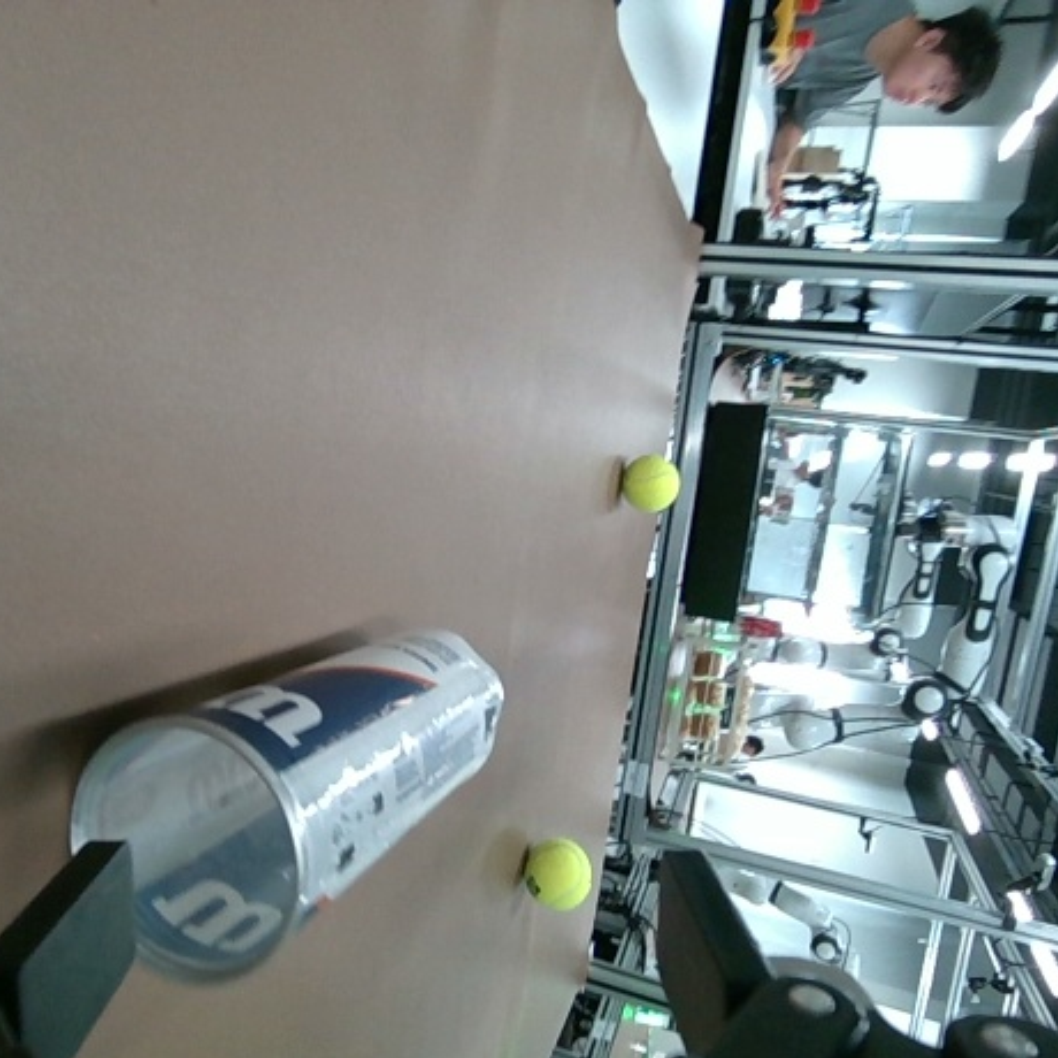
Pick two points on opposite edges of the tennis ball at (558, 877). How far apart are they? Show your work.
Real size ≈ 6.7 cm
Edges: (558, 838), (558, 909)
Size in the image = 909 - 838 = 71 px
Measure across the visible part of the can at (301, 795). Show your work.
Real size ≈ 7.2 cm
Edges: (216, 699), (365, 868)
Size in the image = √((365 - 216)² + (868 - 699)²) = 225 px
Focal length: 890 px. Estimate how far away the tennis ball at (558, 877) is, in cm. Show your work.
Distance = focal length × real size / size in the image = 890 × 6.7 / 71 = 84.0 cm
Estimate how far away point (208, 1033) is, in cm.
34.8
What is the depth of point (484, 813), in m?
0.698
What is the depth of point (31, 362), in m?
0.218
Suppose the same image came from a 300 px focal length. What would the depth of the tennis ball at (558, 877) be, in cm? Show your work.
Distance = focal length × real size / size in the image = 300 × 6.7 / 71 = 28.3 cm
